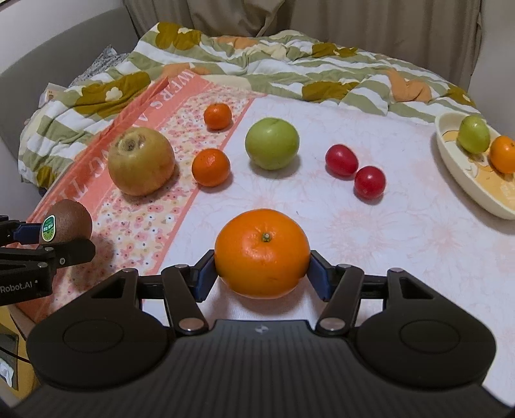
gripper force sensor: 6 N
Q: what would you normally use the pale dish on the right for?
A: it's normally used for holding or serving food.
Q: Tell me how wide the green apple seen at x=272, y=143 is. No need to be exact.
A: around 51mm
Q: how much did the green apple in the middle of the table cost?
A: i can't tell what it cost just from a photo.
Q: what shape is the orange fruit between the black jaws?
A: round, slightly flattened
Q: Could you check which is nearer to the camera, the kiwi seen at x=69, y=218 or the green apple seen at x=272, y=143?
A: the kiwi
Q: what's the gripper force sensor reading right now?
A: 6 N
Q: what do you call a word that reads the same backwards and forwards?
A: it's called a palindrome.
